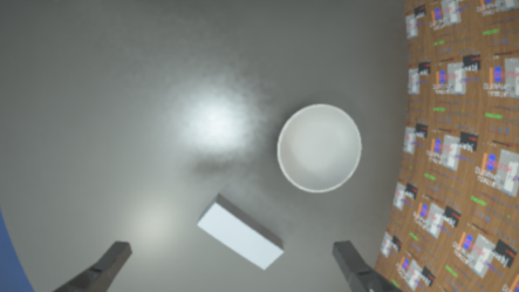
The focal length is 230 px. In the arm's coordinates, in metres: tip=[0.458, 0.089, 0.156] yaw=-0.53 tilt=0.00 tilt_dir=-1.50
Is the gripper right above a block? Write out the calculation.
Block: at (240, 232)
Going straight down, the gripper lands at: (240, 156)
Gap right in the image ≈ -0.001 m
Gap up in the image ≈ -0.100 m
Image right, in the arm's axes = (cos(yaw), sin(yaw)) = (cos(-0.53), sin(-0.53)) = (0.863, -0.506)
Image up, in the arm's axes = (-sin(yaw), cos(yaw)) = (0.506, 0.863)
Move = gap right × image right + gap up × image up = -0.001 × (0.863, -0.506) + (-0.100) × (0.506, 0.863) = (-0.051, -0.086) m
Target = tip + move = (0.458, 0.089) + (-0.051, -0.086) = (0.407, 0.003) m
Length of the move = √((-0.051)² + (-0.086)²) = 0.100 m
Lined up (within 0.02 m)? 0.100 ≥ 0.02, so no
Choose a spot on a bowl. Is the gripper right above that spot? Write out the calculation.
Bowl: at (319, 148)
Going straight down, the gripper lands at: (240, 156)
Gap right in the image ≈ 0.110 m
Gap up in the image ≈ 0.011 m
Image right, in the arm's axes = (cos(yaw), sin(yaw)) = (cos(-0.53), sin(-0.53)) = (0.863, -0.506)
Image up, in the arm's axes = (-sin(yaw), cos(yaw)) = (0.506, 0.863)
Move = gap right × image right + gap up × image up = 0.110 × (0.863, -0.506) + 0.011 × (0.506, 0.863) = (0.100, -0.046) m
Target = tip + move = (0.458, 0.089) + (0.100, -0.046) = (0.558, 0.043) m
Length of the move = √(0.100² + (-0.046)²) = 0.110 m
Lined up (within 0.02 m)? 0.110 ≥ 0.02, so no
